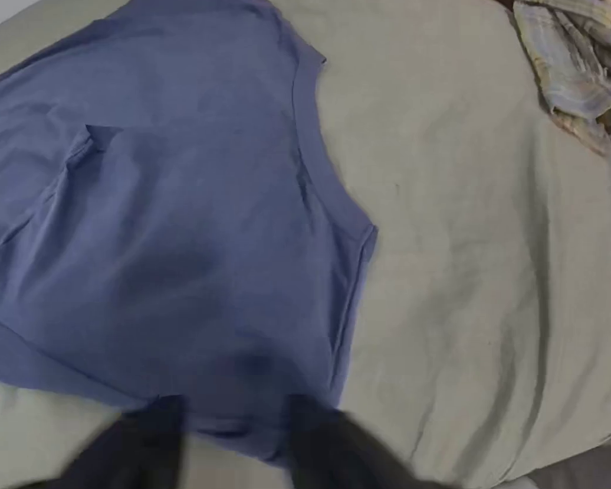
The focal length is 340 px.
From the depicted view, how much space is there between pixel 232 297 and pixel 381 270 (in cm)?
8.0

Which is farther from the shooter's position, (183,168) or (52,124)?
(52,124)

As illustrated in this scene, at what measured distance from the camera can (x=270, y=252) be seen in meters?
0.18

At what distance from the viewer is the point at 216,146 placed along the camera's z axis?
0.22m

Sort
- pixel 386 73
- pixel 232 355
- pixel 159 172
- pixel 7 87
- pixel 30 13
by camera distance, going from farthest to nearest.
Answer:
1. pixel 30 13
2. pixel 7 87
3. pixel 386 73
4. pixel 159 172
5. pixel 232 355

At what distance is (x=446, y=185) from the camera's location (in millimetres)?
210

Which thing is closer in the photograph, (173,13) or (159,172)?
(159,172)

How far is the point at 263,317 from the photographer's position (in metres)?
0.16

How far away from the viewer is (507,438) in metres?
0.14

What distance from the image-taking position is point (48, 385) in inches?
5.42

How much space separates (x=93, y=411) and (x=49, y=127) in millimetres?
275

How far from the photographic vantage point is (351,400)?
145 millimetres

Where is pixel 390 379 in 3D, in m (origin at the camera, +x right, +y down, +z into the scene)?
(0.043, 0.063, 0.151)

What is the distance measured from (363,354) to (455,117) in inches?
7.95

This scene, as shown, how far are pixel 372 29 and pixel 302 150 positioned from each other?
0.21 meters

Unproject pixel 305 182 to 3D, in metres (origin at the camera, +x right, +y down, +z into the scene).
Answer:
(0.000, -0.038, 0.206)

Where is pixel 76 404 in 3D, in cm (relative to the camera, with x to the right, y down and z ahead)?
(-12.4, 9.0, 14.1)

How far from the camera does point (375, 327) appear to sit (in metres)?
0.16

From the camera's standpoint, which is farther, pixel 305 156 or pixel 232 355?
pixel 305 156

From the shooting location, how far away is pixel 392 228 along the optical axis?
19.2cm

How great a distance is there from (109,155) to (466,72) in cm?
33.3

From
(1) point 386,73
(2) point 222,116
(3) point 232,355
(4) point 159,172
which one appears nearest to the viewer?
(3) point 232,355

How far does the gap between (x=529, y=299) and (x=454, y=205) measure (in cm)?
7.4
